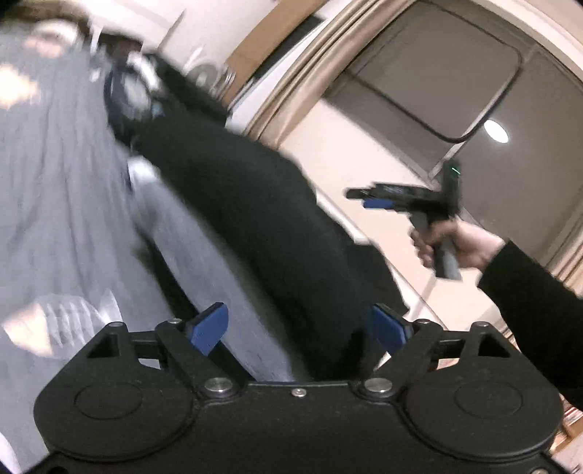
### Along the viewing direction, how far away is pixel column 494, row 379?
About 0.050 m from the camera.

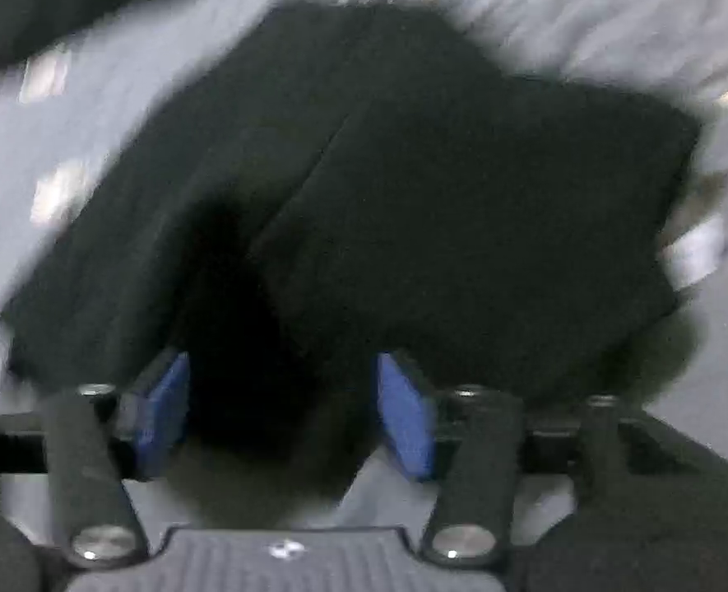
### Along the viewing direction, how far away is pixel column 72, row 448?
About 0.077 m from the camera.

